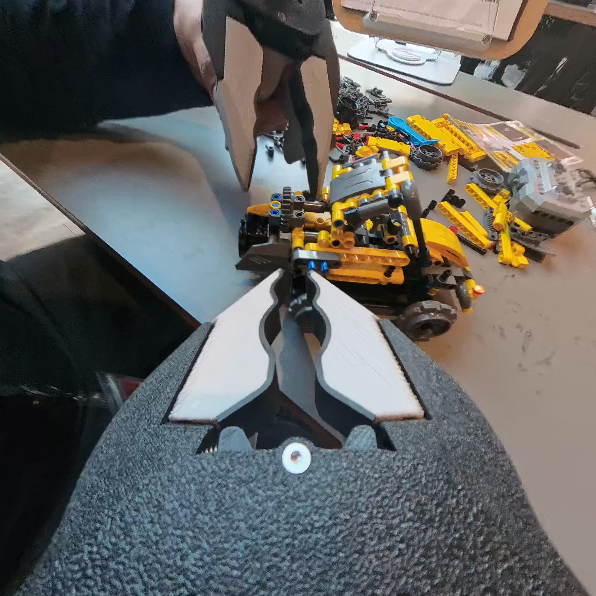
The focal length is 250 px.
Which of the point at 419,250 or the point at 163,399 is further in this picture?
the point at 419,250

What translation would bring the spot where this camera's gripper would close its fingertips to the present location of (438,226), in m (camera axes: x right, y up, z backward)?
(0.102, 0.038, -0.028)

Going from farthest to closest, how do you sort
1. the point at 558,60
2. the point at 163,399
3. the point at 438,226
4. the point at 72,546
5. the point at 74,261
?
the point at 558,60 > the point at 74,261 > the point at 438,226 > the point at 163,399 > the point at 72,546

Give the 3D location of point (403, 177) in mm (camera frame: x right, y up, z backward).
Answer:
(58, 67, -139)

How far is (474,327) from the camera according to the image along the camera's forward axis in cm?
20.8

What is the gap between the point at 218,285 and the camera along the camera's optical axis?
0.678 ft

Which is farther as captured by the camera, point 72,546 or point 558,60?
point 558,60

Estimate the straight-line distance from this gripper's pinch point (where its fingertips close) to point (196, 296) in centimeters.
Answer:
9.5

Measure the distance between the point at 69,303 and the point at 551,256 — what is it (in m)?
0.533

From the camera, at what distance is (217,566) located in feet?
0.127

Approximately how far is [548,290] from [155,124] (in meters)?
0.481

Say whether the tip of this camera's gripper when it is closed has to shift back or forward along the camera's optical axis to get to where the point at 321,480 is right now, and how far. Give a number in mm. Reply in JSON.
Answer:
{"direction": "back", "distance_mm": 104}

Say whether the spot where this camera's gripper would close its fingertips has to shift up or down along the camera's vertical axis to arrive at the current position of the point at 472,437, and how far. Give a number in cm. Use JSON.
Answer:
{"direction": "down", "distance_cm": 4.7}

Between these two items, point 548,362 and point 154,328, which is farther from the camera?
point 154,328

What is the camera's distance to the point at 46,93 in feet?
0.806

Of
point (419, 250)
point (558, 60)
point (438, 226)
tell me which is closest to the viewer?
point (419, 250)

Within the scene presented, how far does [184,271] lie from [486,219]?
1.039 ft

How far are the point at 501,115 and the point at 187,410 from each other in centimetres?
64.5

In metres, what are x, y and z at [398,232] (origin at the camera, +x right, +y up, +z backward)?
(0.063, 0.041, -0.157)

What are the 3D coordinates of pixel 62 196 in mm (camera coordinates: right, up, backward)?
(-228, 98, -242)

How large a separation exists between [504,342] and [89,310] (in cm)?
42.3

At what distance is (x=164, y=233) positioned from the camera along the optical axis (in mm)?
230

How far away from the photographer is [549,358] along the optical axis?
0.651ft

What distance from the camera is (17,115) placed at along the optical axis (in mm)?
256

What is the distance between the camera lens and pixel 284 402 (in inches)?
6.81

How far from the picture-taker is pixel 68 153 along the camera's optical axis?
276 millimetres

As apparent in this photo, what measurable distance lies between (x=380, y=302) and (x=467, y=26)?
21.68 inches
